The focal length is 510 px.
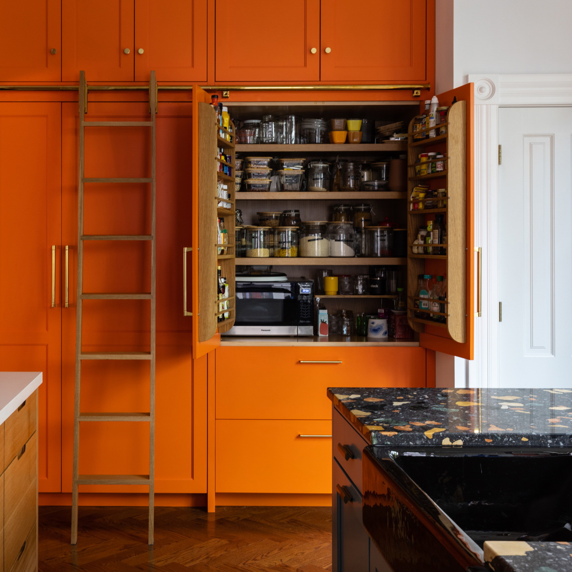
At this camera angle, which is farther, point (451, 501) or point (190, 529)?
point (190, 529)

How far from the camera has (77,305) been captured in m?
2.56

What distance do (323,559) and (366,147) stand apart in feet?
6.79

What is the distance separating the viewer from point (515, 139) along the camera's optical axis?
262 centimetres

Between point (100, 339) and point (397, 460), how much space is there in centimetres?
204

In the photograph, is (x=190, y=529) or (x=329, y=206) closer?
(x=190, y=529)

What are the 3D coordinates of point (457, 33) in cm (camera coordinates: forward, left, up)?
(252, -85, 126)

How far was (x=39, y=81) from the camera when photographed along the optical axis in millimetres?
2674

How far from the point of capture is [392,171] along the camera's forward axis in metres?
2.85

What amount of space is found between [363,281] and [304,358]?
0.61m

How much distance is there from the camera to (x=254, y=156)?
295cm

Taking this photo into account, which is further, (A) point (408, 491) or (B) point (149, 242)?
(B) point (149, 242)

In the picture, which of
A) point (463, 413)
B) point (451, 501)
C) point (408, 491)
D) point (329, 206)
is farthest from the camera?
point (329, 206)

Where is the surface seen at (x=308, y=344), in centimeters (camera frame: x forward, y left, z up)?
(271, -12, -31)

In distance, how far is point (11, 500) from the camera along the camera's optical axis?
1580 mm

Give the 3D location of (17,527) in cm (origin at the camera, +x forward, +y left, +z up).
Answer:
(164, 87, -78)

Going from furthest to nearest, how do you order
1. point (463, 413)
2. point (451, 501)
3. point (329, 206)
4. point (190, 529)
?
point (329, 206)
point (190, 529)
point (463, 413)
point (451, 501)

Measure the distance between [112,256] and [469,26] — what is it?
217 cm

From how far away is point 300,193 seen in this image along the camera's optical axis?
279 cm

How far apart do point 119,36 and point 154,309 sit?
4.78ft

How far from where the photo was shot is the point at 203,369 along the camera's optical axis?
2.71 m

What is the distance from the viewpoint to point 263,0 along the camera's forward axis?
2.68 m

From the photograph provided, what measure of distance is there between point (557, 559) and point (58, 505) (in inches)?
111
